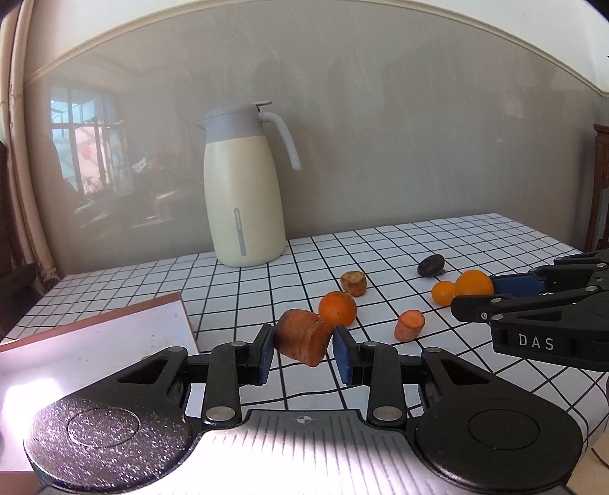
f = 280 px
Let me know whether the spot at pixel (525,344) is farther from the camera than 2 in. Yep
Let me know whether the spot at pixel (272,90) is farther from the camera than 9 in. Yep
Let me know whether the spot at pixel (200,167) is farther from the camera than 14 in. Yep
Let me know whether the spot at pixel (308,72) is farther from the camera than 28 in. Nope
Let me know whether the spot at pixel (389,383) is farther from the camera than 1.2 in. Yep
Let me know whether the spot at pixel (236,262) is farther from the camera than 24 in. Nope
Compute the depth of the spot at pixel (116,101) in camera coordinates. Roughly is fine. 17 in
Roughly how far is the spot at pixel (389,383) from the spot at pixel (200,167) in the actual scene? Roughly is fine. 22 in
